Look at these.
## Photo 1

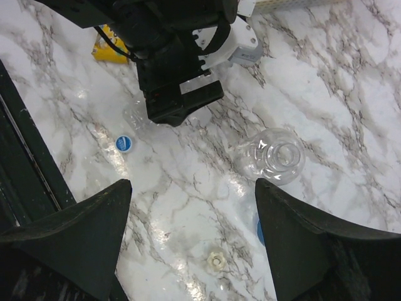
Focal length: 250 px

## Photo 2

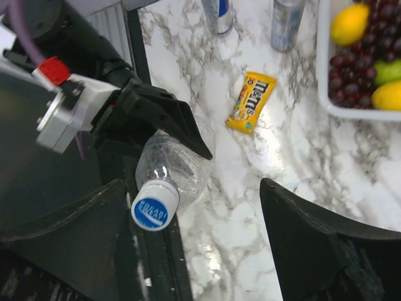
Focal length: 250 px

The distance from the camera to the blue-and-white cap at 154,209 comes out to 17 centimetres.
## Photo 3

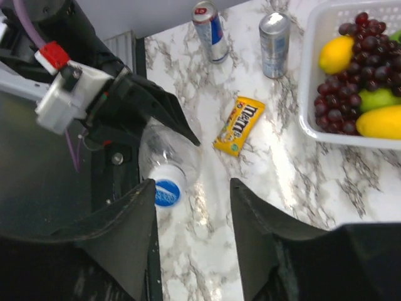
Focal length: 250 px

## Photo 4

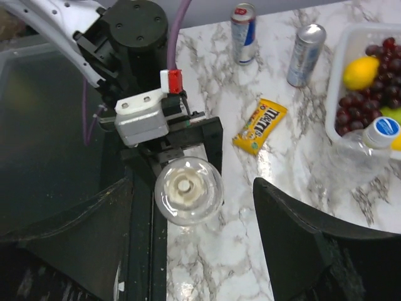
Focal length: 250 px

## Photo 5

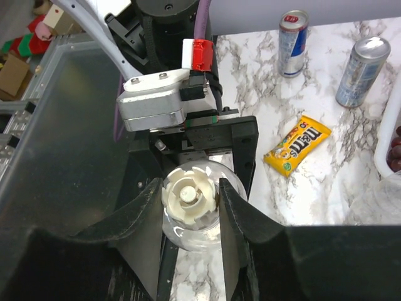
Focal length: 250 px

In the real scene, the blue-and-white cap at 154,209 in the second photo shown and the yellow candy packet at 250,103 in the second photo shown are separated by 37 centimetres, point to point.
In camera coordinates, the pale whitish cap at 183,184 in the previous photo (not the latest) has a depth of 19 centimetres.
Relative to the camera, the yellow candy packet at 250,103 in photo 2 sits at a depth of 49 centimetres.
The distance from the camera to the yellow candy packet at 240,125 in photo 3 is 50 centimetres.
